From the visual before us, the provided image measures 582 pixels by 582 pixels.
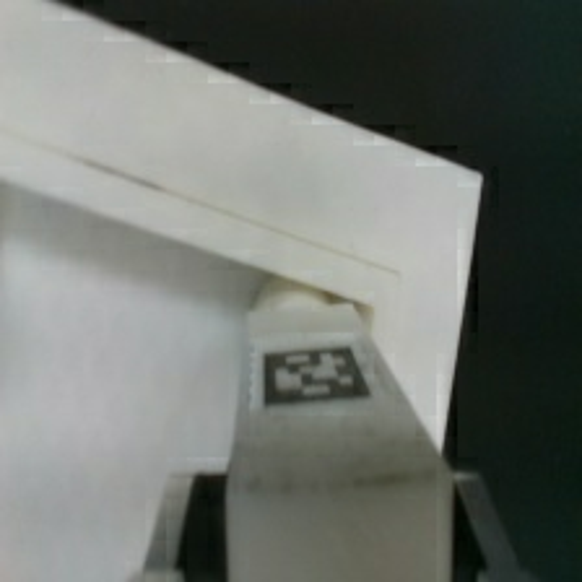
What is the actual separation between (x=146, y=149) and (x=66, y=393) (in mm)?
66

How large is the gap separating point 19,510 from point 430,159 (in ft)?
0.50

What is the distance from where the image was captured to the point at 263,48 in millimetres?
135

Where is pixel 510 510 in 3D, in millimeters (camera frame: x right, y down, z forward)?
(84, 49, 161)

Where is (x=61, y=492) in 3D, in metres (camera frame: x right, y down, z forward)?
(-0.083, 0.041, 0.146)

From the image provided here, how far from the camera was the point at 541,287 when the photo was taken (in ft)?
0.50

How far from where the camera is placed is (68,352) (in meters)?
0.14

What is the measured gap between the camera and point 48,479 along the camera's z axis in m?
0.14

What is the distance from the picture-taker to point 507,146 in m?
0.14

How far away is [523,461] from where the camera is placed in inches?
6.25

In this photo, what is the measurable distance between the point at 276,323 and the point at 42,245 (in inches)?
3.17

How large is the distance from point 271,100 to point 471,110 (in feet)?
0.25

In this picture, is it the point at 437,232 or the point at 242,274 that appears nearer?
the point at 437,232

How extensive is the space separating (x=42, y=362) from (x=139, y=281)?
3.6cm

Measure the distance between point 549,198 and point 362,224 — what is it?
3.16 inches

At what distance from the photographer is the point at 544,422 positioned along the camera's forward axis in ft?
0.52

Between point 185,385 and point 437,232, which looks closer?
point 437,232

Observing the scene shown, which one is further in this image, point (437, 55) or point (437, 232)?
point (437, 55)

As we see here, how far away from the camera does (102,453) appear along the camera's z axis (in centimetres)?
14.6

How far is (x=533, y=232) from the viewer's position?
0.490 feet

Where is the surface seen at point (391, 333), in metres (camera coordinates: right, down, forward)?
(0.028, 0.008, 0.119)
